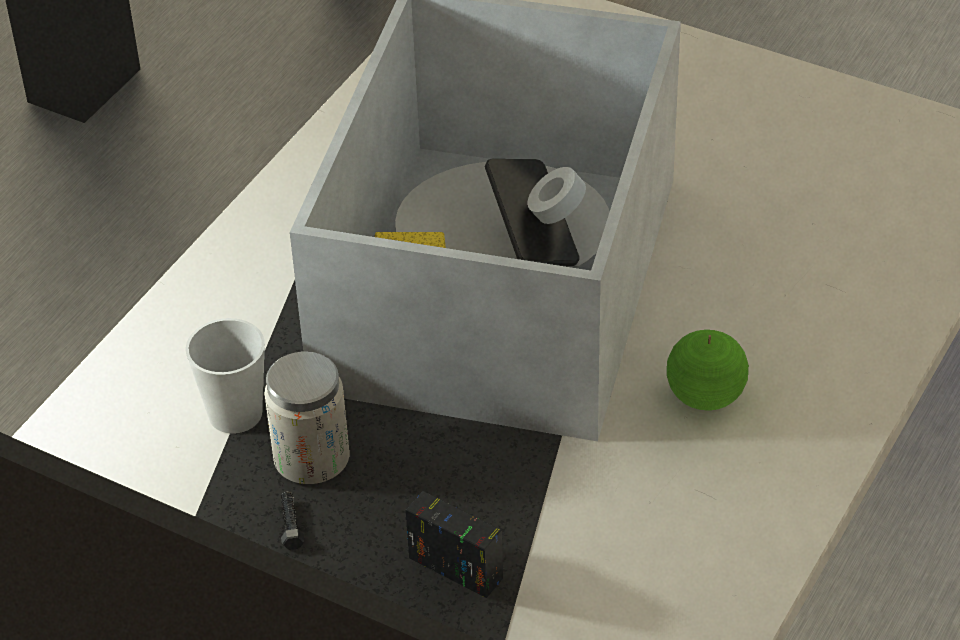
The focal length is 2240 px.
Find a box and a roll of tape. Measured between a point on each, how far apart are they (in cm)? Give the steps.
Box: at (454, 544), depth ≈ 204.8 cm
Roll of tape: at (556, 195), depth ≈ 226.6 cm
Offset in the image plane ≈ 34.7 cm
Depth offset = 226.6 - 204.8 = 21.8 cm
Distance = sqrt(offset in the image plane^2 + depth offset^2) = sqrt(34.7^2 + 21.8^2) = 41.0 cm
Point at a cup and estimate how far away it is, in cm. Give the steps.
Location: (229, 372)
Edge pixels: (225, 318), (225, 432)
Apparent size = 432 - 318 = 114 px
True size ≈ 11.4 cm
Depth = focal length * true size / apparent size = 2240 * 11.4 / 114 = 224.0 cm
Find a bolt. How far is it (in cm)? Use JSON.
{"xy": [290, 522], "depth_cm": 212.6}
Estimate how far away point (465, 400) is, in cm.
221.6
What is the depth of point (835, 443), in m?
2.201
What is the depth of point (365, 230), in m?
2.346
